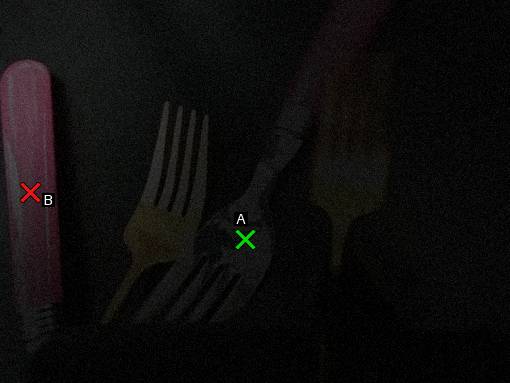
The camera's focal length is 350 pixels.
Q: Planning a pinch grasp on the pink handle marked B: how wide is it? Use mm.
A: 17 mm
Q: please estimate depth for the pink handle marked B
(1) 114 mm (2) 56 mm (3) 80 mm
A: 1
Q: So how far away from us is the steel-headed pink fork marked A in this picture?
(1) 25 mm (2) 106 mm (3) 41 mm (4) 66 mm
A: 2
